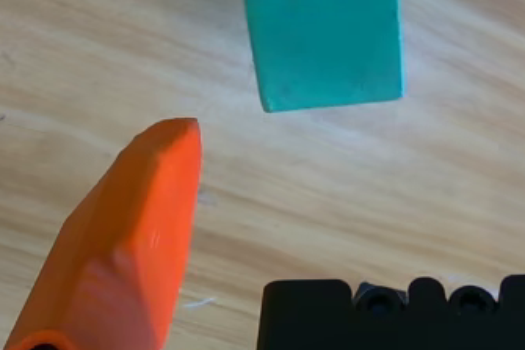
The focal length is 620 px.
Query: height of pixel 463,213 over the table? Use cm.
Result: Around 0.0 cm
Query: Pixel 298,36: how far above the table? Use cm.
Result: Around 4.0 cm
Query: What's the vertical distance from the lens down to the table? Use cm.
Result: Around 19.4 cm
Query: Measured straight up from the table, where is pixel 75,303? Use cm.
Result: Around 12.6 cm
